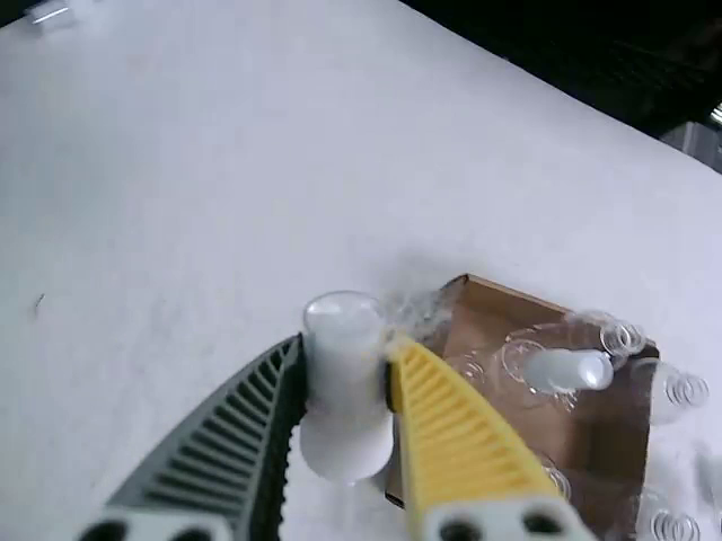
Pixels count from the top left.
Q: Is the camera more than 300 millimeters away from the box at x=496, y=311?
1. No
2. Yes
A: 2
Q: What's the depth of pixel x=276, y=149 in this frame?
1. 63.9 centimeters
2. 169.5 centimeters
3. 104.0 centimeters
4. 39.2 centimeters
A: 4
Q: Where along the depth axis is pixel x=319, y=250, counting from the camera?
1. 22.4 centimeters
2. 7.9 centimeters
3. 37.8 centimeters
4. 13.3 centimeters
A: 3
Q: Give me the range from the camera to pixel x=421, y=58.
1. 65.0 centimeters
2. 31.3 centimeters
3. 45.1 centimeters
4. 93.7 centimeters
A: 3
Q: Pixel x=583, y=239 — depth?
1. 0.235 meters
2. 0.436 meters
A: 2
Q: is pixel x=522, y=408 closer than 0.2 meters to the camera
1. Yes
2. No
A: 2
